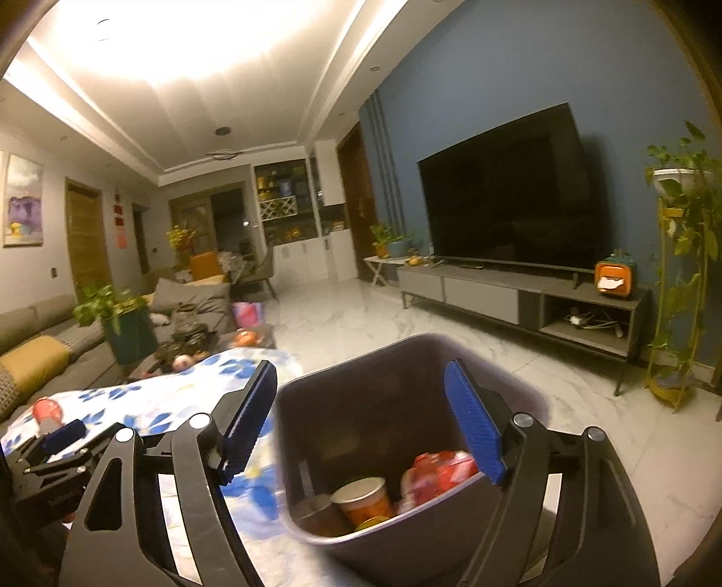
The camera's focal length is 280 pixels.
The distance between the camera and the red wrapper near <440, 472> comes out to 9.4 inches.
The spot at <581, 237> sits 39.8 inches from the camera.
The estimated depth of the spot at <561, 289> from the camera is 41.2 inches.
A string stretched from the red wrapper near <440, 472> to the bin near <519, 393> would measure 4.5 inches.
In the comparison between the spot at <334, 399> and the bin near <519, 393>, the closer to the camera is the bin near <519, 393>.
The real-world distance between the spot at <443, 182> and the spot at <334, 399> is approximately 76.8 inches.
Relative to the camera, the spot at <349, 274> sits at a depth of 184.6 inches.
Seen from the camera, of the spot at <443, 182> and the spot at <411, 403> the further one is the spot at <443, 182>.
